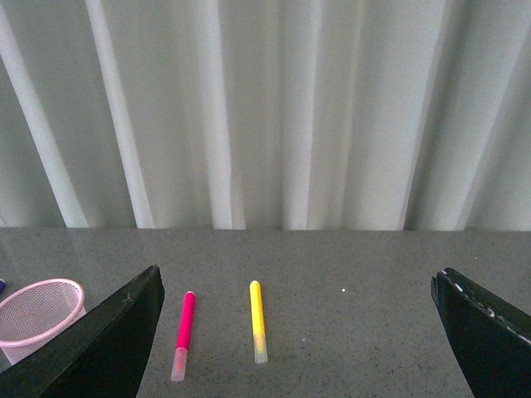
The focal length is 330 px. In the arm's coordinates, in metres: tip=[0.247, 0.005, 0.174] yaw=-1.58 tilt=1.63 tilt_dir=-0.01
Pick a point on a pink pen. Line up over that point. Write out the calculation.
Pink pen: at (183, 333)
Going straight down, the gripper lands: below the image
Offset right in the image ≈ -0.122 m
Offset up in the image ≈ 0.218 m
Image right, in the arm's axes = (cos(yaw), sin(yaw)) = (cos(-1.58), sin(-1.58)) = (-0.009, -1.000)
Image up, in the arm's axes = (-sin(yaw), cos(yaw)) = (1.000, -0.009)
Move = offset right × image right + offset up × image up = -0.122 × (-0.009, -1.000) + 0.218 × (1.000, -0.009) = (0.219, 0.120) m
Target = tip + move = (0.247, 0.005) + (0.219, 0.120) = (0.466, 0.125) m
Distance to move = √(0.219² + 0.120²) = 0.250 m
Lined up to begin with (within 0.02 m)? 0.250 ≥ 0.02, so no
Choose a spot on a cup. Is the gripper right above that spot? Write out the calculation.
Cup: at (37, 314)
Going straight down, the gripper lands: below the image
Offset right in the image ≈ -0.286 m
Offset up in the image ≈ 0.203 m
Image right, in the arm's axes = (cos(yaw), sin(yaw)) = (cos(-1.58), sin(-1.58)) = (-0.009, -1.000)
Image up, in the arm's axes = (-sin(yaw), cos(yaw)) = (1.000, -0.009)
Move = offset right × image right + offset up × image up = -0.286 × (-0.009, -1.000) + 0.203 × (1.000, -0.009) = (0.206, 0.284) m
Target = tip + move = (0.247, 0.005) + (0.206, 0.284) = (0.453, 0.289) m
Distance to move = √(0.206² + 0.284²) = 0.351 m
Lined up (within 0.02 m)? 0.351 ≥ 0.02, so no
